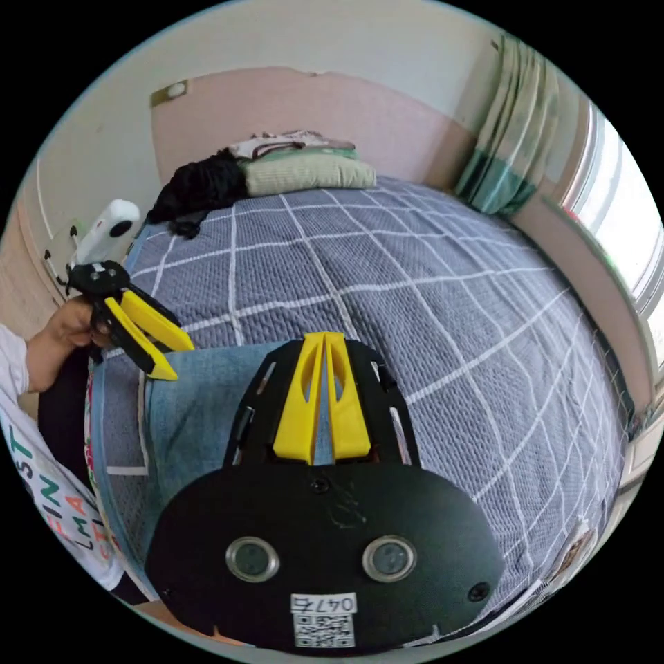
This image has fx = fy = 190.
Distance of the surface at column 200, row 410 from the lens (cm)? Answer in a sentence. From the viewpoint of this photo, the surface at column 200, row 410 is 15.8 centimeters away.
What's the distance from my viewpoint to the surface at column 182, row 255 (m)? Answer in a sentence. The surface at column 182, row 255 lies at roughly 0.286 meters from the camera.
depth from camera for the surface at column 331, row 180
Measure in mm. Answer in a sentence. The camera sees the surface at column 331, row 180 at a depth of 510 millimeters.
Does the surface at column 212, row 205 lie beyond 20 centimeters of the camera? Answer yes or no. Yes.
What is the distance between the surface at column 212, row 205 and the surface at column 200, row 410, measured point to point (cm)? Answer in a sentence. Going straight from the surface at column 212, row 205 to the surface at column 200, row 410 covers 50.7 centimeters.
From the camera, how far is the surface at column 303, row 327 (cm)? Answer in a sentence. Measured from the camera, the surface at column 303, row 327 is 24.4 centimeters away.
